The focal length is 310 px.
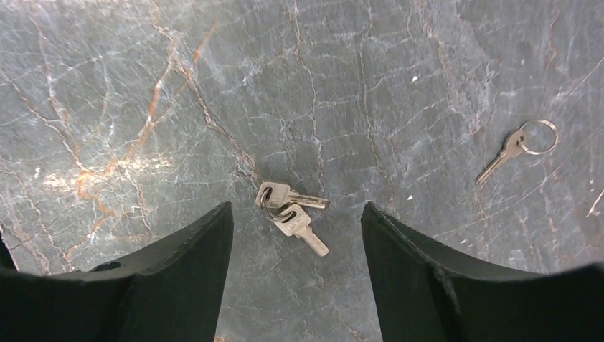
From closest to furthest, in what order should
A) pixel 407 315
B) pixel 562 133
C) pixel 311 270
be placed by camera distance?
1. pixel 407 315
2. pixel 311 270
3. pixel 562 133

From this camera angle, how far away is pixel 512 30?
0.609ft

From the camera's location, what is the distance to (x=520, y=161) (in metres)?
0.210

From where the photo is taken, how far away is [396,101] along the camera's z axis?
0.586 ft

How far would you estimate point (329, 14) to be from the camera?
15.9cm

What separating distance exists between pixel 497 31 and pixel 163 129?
0.648 feet

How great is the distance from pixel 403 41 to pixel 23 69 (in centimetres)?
18.4

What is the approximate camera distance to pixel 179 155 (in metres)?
0.157

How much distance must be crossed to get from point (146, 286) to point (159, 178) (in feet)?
0.340

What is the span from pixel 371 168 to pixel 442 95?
2.41 inches

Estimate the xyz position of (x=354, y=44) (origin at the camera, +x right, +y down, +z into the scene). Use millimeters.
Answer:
(28, -68, 166)

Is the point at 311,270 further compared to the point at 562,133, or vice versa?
the point at 562,133

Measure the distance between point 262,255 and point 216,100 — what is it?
0.091 m

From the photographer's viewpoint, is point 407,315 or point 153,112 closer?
point 407,315

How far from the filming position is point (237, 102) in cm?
15.8

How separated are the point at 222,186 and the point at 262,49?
7.4cm

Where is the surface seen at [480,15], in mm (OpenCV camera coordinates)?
(104, -90, 179)

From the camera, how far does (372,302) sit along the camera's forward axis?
0.207m

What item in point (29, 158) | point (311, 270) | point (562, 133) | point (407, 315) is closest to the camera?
point (407, 315)

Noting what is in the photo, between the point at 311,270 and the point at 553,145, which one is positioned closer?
the point at 311,270

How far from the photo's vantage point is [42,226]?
0.150 meters

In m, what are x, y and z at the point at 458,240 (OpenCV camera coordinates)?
(0.108, 0.048, 0.213)

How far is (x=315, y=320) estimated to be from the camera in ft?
0.655
